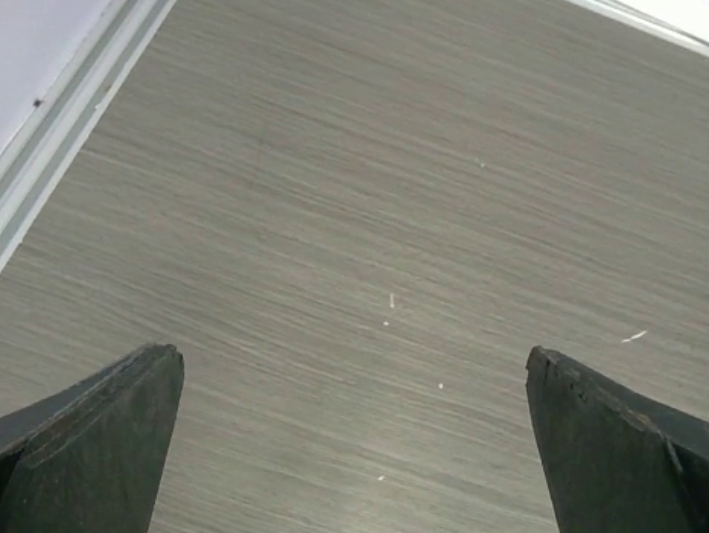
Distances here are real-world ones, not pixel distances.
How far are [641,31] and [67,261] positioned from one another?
554mm

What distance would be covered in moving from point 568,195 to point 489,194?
2.70 inches

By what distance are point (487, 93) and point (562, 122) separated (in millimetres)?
69

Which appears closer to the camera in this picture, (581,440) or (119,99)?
(581,440)

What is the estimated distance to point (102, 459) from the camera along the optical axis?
0.105 m

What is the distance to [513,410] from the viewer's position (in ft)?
1.299

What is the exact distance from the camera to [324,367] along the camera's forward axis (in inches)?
15.23

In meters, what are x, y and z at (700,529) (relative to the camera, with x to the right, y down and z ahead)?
(0.043, 0.032, 0.071)

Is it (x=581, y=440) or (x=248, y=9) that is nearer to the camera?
(x=581, y=440)

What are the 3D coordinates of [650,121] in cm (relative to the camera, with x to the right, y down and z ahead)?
(26.6, -13.1, 53.2)

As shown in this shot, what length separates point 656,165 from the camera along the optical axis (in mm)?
511

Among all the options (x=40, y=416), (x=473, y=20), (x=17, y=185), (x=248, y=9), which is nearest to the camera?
(x=40, y=416)

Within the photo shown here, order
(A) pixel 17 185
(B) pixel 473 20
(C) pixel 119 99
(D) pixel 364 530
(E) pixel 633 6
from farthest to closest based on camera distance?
(E) pixel 633 6
(B) pixel 473 20
(C) pixel 119 99
(A) pixel 17 185
(D) pixel 364 530

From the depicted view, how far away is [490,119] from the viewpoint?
50.0 cm

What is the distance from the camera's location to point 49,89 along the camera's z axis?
18.76 inches

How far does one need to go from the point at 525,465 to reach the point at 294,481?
15.0cm

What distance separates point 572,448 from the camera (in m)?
0.114

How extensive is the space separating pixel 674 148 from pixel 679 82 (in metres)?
0.082

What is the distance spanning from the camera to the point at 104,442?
4.14 inches

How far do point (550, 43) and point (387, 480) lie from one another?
1.374 feet

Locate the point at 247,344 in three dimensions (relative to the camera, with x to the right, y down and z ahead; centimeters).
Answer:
(-6.9, 5.0, 38.5)

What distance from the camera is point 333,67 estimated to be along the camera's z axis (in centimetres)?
49.4

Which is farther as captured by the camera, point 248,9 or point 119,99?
point 248,9
